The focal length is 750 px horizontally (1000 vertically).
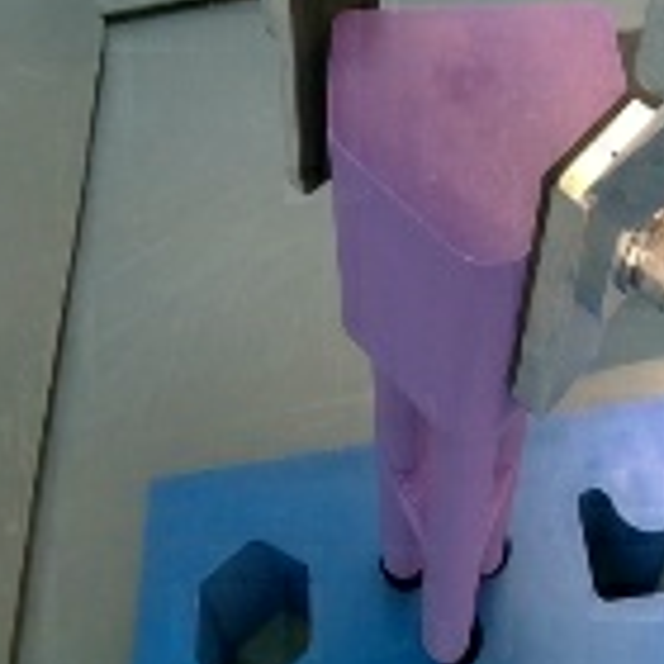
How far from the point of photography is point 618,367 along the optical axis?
13.18 inches

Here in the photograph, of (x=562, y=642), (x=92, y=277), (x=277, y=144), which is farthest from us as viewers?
(x=277, y=144)

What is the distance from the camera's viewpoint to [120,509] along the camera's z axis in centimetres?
34.0

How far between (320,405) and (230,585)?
0.10m

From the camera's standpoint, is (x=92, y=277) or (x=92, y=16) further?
(x=92, y=16)

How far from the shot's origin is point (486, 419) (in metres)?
0.16

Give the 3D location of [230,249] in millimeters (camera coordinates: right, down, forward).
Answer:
(-54, -33, 407)

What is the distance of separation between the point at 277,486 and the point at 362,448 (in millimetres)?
33

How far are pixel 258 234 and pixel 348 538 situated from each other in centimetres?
18.2

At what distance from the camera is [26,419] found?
36.0 cm

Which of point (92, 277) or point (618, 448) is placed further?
point (92, 277)

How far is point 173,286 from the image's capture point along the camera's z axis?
15.75 inches

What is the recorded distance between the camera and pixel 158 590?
0.26 metres

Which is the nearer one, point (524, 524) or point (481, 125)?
point (481, 125)

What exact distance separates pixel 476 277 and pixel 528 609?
5.36 inches

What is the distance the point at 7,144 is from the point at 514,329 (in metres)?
0.34

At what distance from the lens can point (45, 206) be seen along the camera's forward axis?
0.42m

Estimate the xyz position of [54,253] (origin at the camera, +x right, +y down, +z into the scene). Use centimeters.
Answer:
(-14.8, -3.1, 41.3)

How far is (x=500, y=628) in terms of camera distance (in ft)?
0.77

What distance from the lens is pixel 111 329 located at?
0.39 m

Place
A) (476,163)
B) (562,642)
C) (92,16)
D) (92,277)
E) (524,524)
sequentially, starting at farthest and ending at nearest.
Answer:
(92,16) > (92,277) > (524,524) > (562,642) > (476,163)

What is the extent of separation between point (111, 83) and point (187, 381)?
0.20 m

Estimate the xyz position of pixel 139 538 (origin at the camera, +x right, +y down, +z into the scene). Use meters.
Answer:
(-0.085, 0.069, 0.331)
